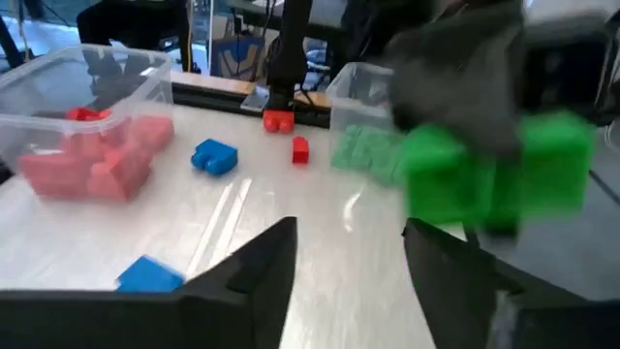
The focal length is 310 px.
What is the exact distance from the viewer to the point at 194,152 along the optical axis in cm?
58.6

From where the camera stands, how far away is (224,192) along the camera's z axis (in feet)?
1.69

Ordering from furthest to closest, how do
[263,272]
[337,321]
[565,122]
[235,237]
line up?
1. [235,237]
2. [337,321]
3. [565,122]
4. [263,272]

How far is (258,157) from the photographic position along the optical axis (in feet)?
1.95

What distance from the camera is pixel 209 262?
412mm

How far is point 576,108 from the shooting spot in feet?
0.58

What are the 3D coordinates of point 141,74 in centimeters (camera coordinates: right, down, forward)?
(-30.7, -18.6, 56.0)

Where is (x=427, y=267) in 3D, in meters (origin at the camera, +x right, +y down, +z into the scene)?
(0.031, 0.024, 0.085)

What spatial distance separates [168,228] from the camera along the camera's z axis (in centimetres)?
44.4

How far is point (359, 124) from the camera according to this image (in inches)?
19.72

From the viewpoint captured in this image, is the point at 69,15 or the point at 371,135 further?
the point at 69,15

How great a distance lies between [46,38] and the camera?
2.82 metres

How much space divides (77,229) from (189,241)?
0.15 meters

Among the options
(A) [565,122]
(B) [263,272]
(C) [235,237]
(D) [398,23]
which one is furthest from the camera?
(C) [235,237]

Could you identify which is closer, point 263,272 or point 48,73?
point 263,272

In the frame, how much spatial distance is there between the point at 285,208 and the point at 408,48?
14.94 inches

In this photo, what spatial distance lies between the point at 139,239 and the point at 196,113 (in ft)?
1.14

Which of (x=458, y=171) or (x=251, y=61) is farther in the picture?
(x=251, y=61)

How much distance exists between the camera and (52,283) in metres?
0.36

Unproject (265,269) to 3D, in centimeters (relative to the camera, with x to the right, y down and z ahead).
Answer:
(-1.0, 2.0, 6.9)

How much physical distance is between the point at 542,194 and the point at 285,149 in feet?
1.74

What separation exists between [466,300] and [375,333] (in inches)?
13.21

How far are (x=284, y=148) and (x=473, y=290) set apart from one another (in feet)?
1.89
